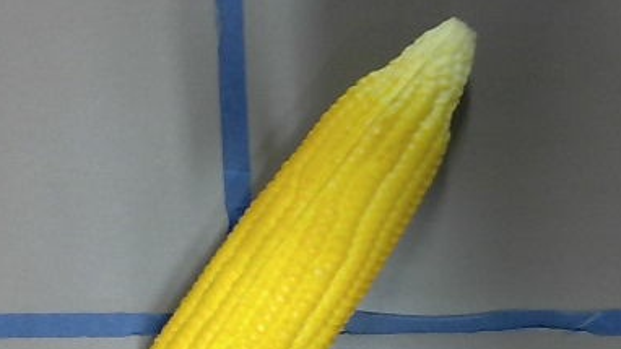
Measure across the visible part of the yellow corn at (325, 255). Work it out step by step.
True size ≈ 4.9 cm
Edges: (253, 204), (370, 286)
Size in the image = √((370 - 253)² + (286 - 204)²) = 143 px
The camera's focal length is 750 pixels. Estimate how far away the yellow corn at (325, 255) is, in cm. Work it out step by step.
Distance from the camera = focal length × true size / size in the image = 750 × 4.9 / 143 = 25.7 cm
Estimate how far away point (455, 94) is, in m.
0.25
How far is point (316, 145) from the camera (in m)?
0.25
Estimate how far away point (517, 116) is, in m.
0.28
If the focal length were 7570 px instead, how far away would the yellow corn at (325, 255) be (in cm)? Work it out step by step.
Distance from the camera = focal length × true size / size in the image = 7570 × 4.9 / 143 = 259.4 cm
